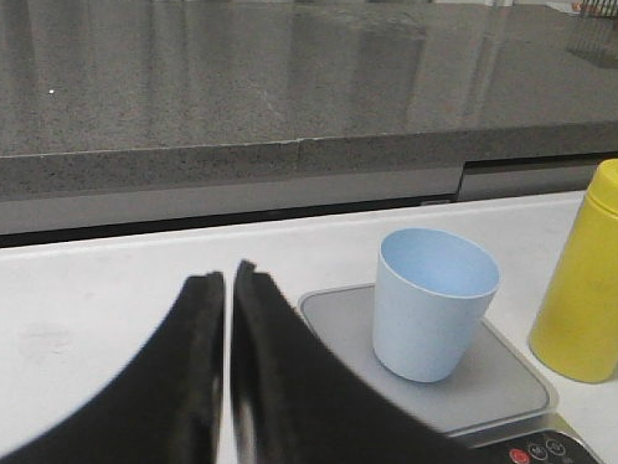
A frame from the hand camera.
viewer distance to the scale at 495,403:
393 millimetres
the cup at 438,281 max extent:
99 millimetres
